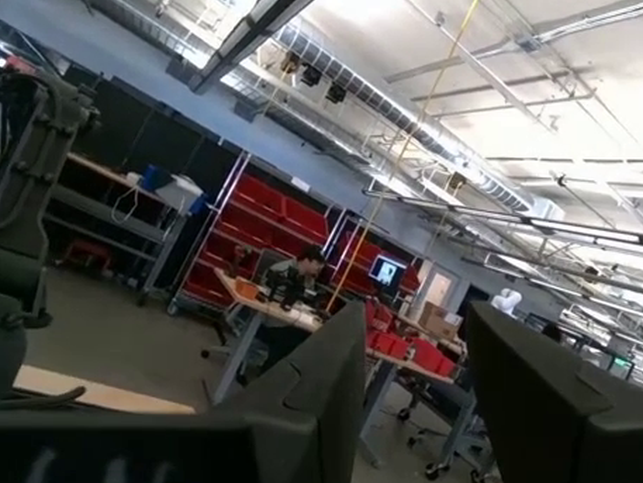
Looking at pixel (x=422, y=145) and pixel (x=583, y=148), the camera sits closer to pixel (x=583, y=148).
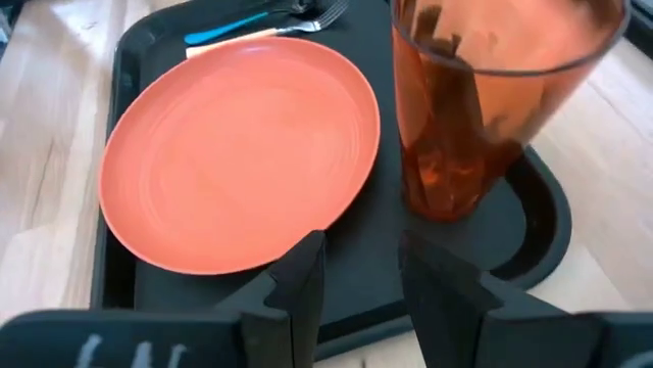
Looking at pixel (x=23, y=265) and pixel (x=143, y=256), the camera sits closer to pixel (x=143, y=256).
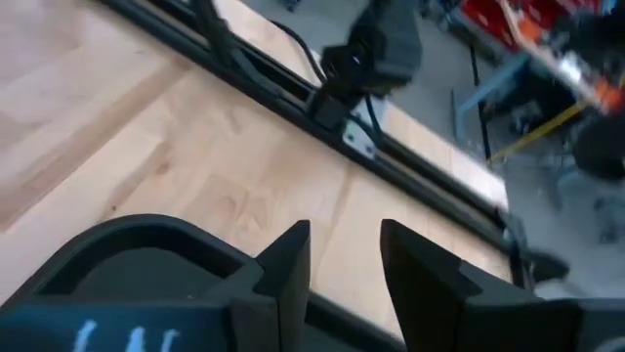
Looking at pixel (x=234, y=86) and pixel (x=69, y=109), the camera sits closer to pixel (x=69, y=109).
